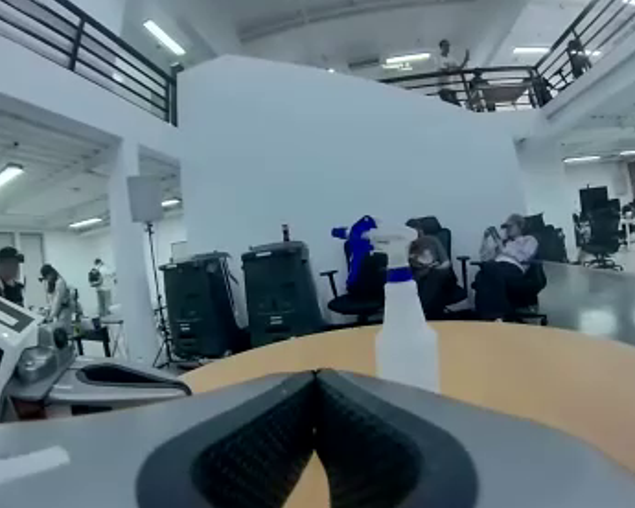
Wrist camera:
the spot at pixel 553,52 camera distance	2.84 m
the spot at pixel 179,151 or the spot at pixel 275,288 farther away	The spot at pixel 179,151
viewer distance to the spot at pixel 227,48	4.56 m
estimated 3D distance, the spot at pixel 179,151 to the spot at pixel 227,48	3.30 m
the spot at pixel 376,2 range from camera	4.06 m
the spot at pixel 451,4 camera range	3.94 m
